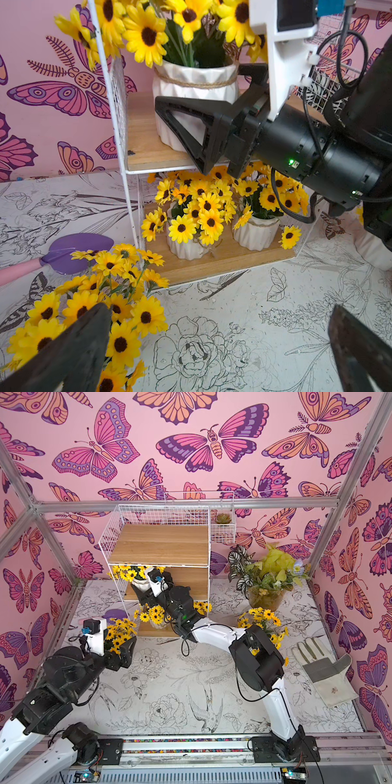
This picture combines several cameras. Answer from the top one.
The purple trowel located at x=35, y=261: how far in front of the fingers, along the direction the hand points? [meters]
0.219 m or so.
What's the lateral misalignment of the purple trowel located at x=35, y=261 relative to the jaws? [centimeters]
31.0 cm to the left, more or less.
